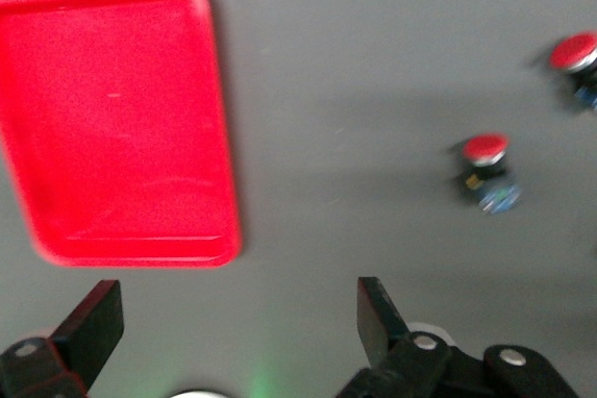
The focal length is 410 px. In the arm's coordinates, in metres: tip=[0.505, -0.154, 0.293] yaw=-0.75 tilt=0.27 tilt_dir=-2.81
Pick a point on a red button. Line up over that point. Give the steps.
Red button: at (484, 147)
Where the gripper would land: (291, 121)
Error right in the picture ≈ 0.195 m
Error up in the picture ≈ -0.019 m
Picture right, in the arm's axes = (cos(yaw), sin(yaw)) = (cos(-0.75), sin(-0.75)) = (0.732, -0.682)
Picture up, in the arm's axes = (-sin(yaw), cos(yaw)) = (0.682, 0.732)
Move = error right × picture right + error up × picture up = 0.195 × (0.732, -0.682) + (-0.019) × (0.682, 0.732) = (0.130, -0.147) m
New position = tip + move = (0.505, -0.154) + (0.130, -0.147) = (0.635, -0.301) m
Length of the move = √(0.130² + (-0.147)²) = 0.196 m
Lined up before moving (within 0.02 m)? 0.196 ≥ 0.02, so no
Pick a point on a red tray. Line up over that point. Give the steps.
Red tray: at (98, 70)
Where the gripper would land: (291, 121)
Error right in the picture ≈ -0.214 m
Error up in the picture ≈ 0.058 m
Picture right, in the arm's axes = (cos(yaw), sin(yaw)) = (cos(-0.75), sin(-0.75)) = (0.732, -0.682)
Picture up, in the arm's axes = (-sin(yaw), cos(yaw)) = (0.682, 0.732)
Move = error right × picture right + error up × picture up = -0.214 × (0.732, -0.682) + 0.058 × (0.682, 0.732) = (-0.117, 0.188) m
New position = tip + move = (0.505, -0.154) + (-0.117, 0.188) = (0.388, 0.034) m
Length of the move = √((-0.117)² + 0.188²) = 0.221 m
Lined up before moving (within 0.02 m)? 0.221 ≥ 0.02, so no
